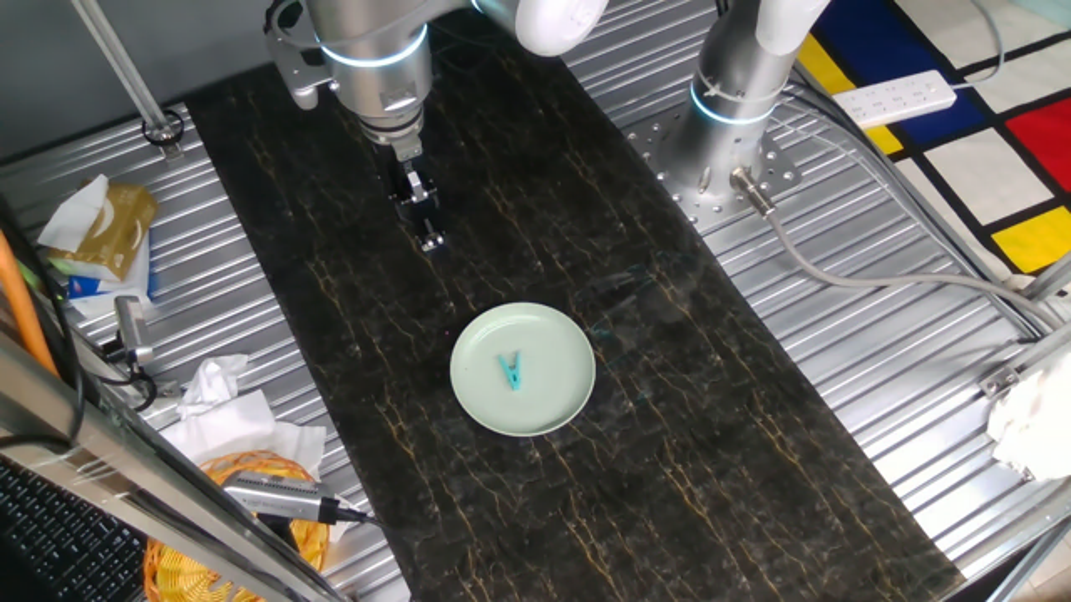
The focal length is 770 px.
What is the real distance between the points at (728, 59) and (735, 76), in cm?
2.5
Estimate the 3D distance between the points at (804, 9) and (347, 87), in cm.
54.3
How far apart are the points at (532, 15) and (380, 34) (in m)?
0.135
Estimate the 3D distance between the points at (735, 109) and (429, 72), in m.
0.490
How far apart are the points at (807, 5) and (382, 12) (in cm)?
52.8
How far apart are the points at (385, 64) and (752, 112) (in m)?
0.574
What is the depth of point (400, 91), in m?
0.720
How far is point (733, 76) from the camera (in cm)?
101.0
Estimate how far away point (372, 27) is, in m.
0.643
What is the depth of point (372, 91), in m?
0.710
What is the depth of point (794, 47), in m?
0.974
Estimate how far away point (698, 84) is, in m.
1.077
